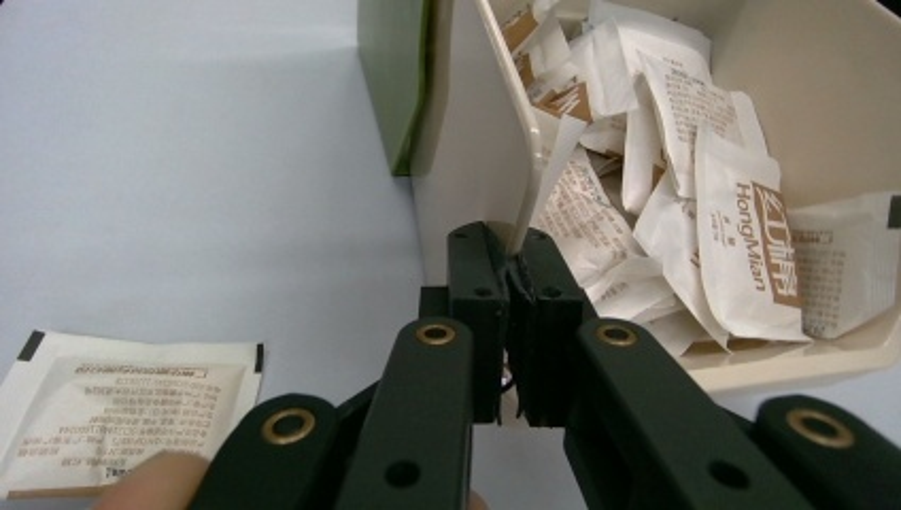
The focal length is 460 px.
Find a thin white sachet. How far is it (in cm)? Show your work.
Pixel: (846, 230)
Endpoints: (843, 201), (860, 323)
Size in pixels = √((860 - 843)² + (323 - 201)²) = 123 px
Actual size ≈ 3.9 cm
Depth = focal length · actual size / size in pixels = 460 · 3.9 / 123 = 14.6 cm
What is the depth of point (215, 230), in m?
0.188
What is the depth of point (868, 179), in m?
0.143
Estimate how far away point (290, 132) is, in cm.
23.0
